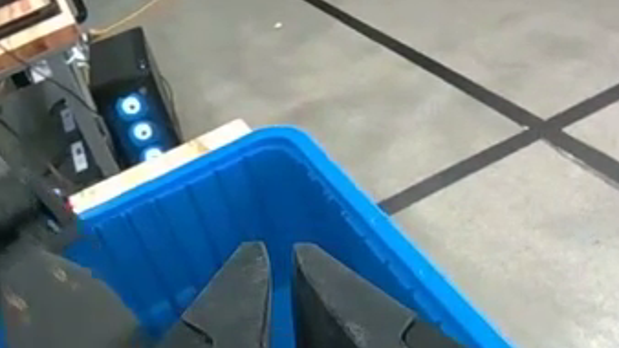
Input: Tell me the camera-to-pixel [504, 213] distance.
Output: about 1.94 meters
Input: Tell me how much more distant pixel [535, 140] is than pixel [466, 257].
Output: about 0.34 meters
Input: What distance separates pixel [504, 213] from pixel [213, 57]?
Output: about 1.86 meters
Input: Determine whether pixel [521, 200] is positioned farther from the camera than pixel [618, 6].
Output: no
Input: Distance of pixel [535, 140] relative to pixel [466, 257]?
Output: about 0.59 meters
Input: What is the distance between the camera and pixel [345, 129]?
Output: about 2.47 meters
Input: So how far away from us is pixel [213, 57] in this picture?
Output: about 3.22 meters
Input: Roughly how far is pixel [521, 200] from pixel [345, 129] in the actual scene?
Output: about 0.77 meters
